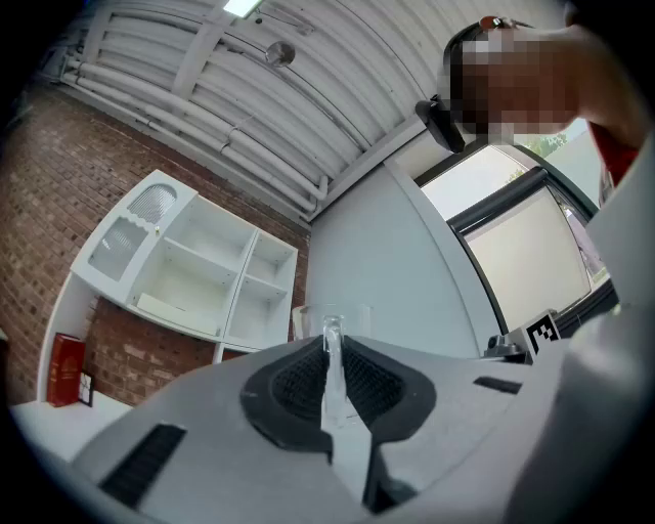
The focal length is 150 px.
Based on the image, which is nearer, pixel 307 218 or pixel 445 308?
pixel 445 308

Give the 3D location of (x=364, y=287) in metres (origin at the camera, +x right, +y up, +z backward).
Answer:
(0.226, -0.158, -0.932)

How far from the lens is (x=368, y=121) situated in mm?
1158

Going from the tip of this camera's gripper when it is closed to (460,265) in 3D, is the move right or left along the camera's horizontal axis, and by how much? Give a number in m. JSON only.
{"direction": "right", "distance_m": 0.563}

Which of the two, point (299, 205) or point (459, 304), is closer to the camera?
point (459, 304)

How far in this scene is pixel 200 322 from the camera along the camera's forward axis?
481mm

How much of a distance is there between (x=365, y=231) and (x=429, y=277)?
589 millimetres

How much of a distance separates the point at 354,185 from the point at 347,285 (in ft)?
3.594

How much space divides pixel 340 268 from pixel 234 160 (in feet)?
4.102

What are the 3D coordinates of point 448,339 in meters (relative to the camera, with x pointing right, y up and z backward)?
(0.490, -0.317, -0.495)

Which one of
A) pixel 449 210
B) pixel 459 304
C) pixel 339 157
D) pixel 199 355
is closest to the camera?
pixel 459 304

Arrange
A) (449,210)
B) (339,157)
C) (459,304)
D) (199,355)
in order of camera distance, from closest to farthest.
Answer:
(459,304), (199,355), (449,210), (339,157)

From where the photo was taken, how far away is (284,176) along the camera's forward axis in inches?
55.01

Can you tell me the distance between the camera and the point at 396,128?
1.149 meters

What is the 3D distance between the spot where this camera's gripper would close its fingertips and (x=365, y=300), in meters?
0.824

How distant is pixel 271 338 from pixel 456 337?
89.8cm

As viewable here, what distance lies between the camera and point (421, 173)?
1.302m

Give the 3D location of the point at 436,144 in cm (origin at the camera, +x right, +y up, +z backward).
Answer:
(99.7, 107.7, -104.6)

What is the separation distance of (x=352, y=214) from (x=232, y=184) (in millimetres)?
1171

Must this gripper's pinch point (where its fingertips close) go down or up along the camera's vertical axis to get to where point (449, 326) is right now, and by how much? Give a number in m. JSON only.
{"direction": "down", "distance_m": 0.217}

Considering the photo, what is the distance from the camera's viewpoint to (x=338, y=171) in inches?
62.16

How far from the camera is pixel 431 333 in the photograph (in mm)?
559

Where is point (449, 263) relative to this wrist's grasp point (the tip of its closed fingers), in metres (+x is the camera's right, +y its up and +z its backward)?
(0.539, 0.044, -0.481)

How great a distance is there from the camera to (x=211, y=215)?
0.761m

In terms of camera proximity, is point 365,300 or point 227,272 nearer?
point 227,272

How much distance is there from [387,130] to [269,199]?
1380 mm

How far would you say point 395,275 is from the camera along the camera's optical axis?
2.665 ft
